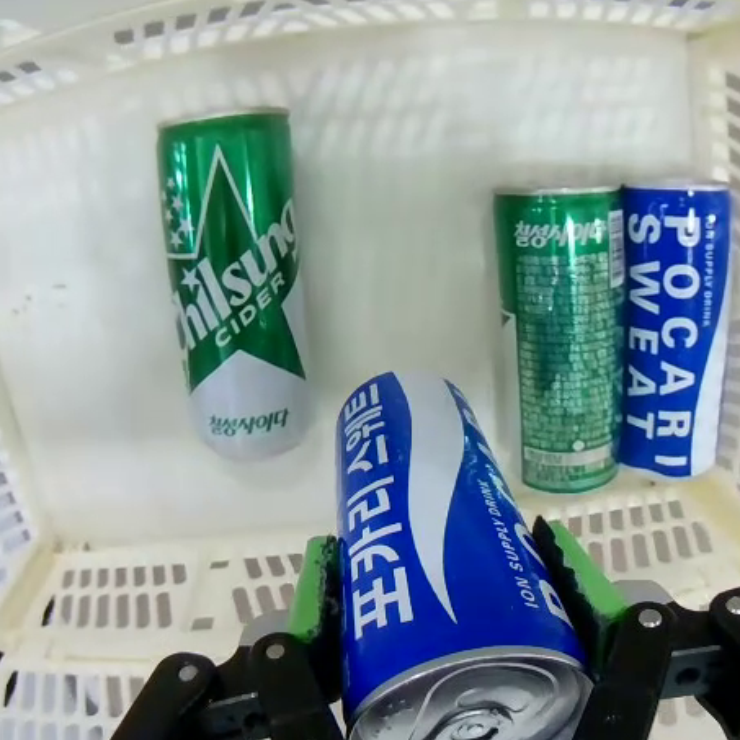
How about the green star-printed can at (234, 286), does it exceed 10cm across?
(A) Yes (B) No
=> (B)
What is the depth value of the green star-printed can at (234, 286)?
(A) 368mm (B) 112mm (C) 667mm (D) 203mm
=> (D)
